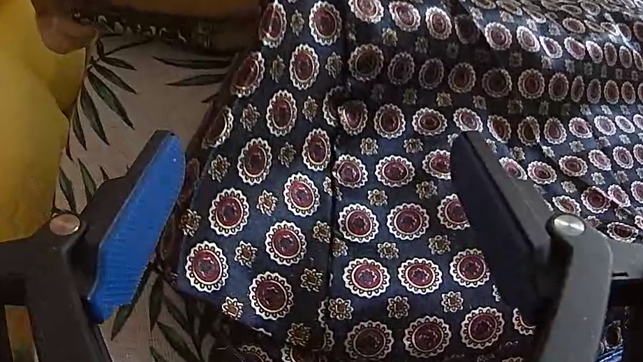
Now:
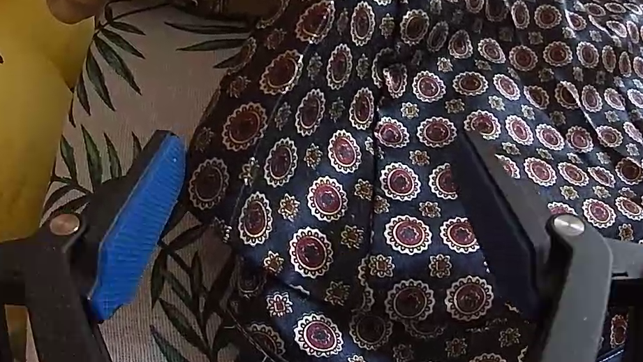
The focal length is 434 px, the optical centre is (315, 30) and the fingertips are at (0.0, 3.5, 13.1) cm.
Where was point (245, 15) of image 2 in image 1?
[231, 49]
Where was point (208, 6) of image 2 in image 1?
[196, 42]
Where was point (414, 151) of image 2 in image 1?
[372, 190]
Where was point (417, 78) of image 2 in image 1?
[380, 112]
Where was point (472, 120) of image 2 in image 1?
[430, 160]
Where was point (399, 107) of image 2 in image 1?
[359, 143]
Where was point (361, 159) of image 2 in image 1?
[320, 201]
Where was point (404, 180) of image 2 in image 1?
[362, 221]
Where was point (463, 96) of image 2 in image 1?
[422, 136]
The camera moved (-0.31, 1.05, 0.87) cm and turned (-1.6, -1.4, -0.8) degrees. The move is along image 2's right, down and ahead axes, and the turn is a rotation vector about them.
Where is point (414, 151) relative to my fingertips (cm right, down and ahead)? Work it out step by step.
In image 1: (372, 190)
Lens distortion: too large to triangulate
Depth by eye ≈ 15.1 cm
Right of the camera ≈ 3.6 cm
Down from the camera ≈ 4.4 cm
Offset = (right, down, depth) - fingertips = (3.6, 4.4, 15.1) - (0.0, 3.5, 13.1) = (3.6, 0.9, 2.0) cm
Would the fingertips close on that exact spot? no
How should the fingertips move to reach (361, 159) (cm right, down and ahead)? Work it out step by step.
In image 1: (320, 201)
Lens distortion: too large to triangulate
Depth by eye ≈ 14.2 cm
Right of the camera ≈ 1.6 cm
Down from the camera ≈ 4.4 cm
Offset = (right, down, depth) - fingertips = (1.6, 4.4, 14.2) - (0.0, 3.5, 13.1) = (1.6, 0.9, 1.1) cm
Would the fingertips close on that exact spot? maybe
